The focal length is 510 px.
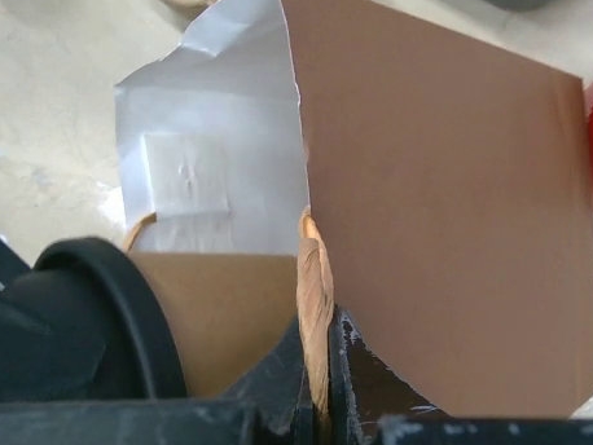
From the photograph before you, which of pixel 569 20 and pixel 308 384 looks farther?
pixel 569 20

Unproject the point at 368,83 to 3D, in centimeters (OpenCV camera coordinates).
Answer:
(2.7, -5.1, 19.0)

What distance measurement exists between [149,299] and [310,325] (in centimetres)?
4.2

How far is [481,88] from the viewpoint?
24.8cm

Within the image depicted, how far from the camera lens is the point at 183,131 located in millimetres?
250

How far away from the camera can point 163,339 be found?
126 mm

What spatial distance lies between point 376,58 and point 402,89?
16 mm

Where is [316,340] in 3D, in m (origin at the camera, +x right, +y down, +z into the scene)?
(0.004, 0.026, 0.111)

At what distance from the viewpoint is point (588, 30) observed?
0.421 metres

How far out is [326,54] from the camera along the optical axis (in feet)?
0.583

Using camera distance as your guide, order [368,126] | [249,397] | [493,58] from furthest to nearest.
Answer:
[493,58], [368,126], [249,397]

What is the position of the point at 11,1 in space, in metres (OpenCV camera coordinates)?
(-0.279, -0.215, 0.528)

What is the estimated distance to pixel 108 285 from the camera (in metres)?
0.127

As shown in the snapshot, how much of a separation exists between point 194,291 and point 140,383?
3.1 centimetres

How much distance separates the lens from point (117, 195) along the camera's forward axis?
0.487 metres

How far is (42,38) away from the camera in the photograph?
20.37 inches

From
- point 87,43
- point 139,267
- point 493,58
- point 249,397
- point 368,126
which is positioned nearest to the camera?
point 249,397

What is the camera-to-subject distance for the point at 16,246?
19.72 inches

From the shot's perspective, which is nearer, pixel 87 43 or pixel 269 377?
pixel 269 377

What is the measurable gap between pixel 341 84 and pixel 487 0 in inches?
12.79

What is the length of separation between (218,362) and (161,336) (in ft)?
0.060

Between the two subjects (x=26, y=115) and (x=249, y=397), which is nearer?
(x=249, y=397)

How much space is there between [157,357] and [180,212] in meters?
0.134
